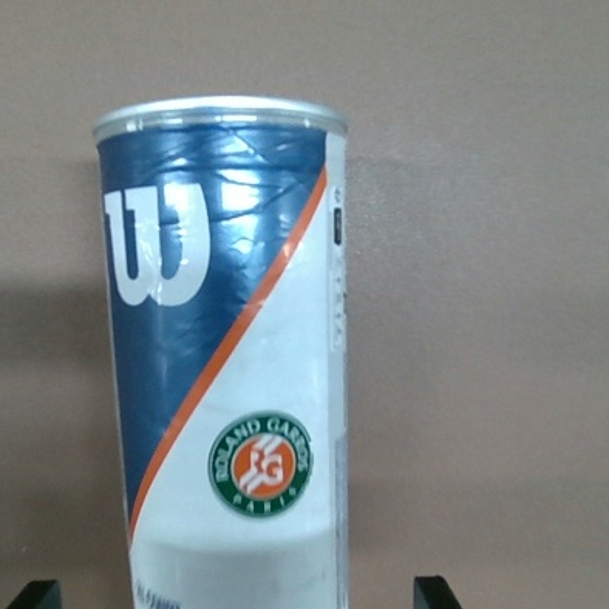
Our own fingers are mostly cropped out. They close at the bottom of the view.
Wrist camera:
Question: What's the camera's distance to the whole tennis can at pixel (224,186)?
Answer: 14.6 cm

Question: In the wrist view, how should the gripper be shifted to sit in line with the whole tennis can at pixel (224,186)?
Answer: Left by 0.2 cm; up by 10.7 cm

